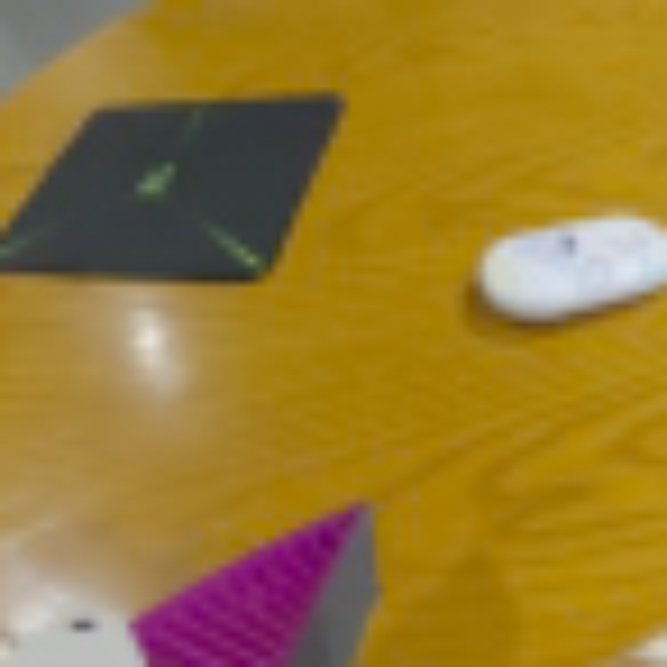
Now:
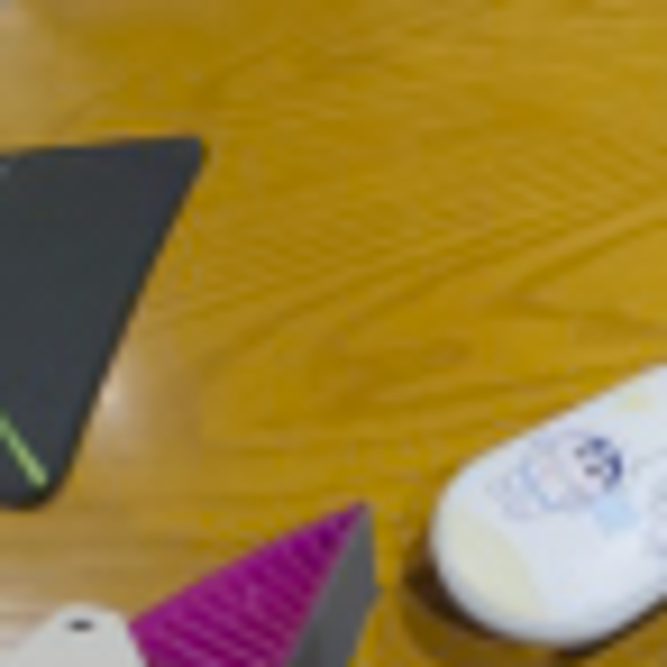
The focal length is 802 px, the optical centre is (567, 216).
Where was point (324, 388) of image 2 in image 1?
[422, 219]
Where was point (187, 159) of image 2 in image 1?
[333, 107]
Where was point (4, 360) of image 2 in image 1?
[225, 212]
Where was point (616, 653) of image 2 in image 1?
[559, 329]
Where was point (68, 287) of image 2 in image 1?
[264, 174]
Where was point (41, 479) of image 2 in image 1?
[257, 265]
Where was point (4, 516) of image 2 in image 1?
[232, 285]
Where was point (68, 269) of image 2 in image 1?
[262, 165]
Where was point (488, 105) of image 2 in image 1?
[518, 80]
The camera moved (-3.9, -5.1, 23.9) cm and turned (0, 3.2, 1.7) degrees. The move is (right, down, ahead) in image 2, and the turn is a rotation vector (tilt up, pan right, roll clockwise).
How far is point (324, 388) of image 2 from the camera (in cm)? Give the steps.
In image 1: (422, 219)
Lens distortion: too large to triangulate
Estimated depth ≈ 24.9 cm
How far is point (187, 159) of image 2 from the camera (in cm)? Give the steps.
In image 1: (333, 107)
Lens distortion: too large to triangulate
Estimated depth ≈ 34.0 cm
